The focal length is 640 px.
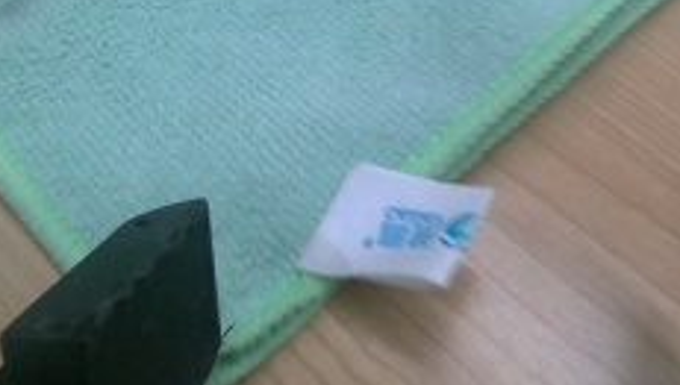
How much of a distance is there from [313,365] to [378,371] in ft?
0.04

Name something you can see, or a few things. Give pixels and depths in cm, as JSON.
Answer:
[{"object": "cloth", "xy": [275, 22], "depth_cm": 15.7}]

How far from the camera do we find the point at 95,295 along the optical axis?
70mm

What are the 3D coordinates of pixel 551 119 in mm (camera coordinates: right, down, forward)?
(46, -16, 134)

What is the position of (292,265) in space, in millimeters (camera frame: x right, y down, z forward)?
(-8, 14, 123)

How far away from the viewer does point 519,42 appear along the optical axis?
14.4 cm

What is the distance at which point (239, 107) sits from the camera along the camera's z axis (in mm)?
146

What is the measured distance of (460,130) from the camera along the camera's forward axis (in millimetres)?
134

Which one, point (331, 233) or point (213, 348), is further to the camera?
point (331, 233)

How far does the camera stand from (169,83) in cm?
15.1

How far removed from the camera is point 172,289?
0.263 feet

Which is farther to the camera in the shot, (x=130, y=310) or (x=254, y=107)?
(x=254, y=107)

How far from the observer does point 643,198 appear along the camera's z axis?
0.12 meters

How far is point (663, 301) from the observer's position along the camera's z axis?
0.11 metres

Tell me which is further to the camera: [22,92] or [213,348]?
[22,92]

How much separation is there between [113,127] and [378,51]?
61 mm

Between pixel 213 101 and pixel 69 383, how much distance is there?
0.303 ft

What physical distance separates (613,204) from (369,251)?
0.05 m
